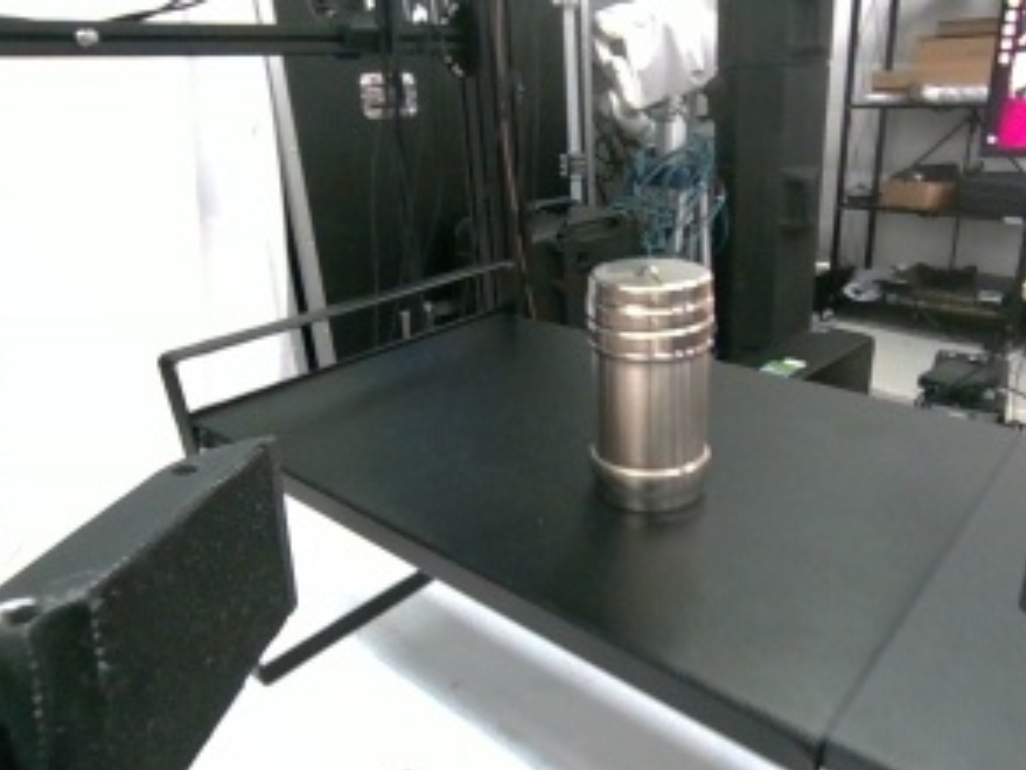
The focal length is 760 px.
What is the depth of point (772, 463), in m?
0.291
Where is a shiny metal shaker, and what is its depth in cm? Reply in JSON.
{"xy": [649, 302], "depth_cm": 23.3}
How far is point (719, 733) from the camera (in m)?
0.187
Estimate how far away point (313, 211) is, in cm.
188.9
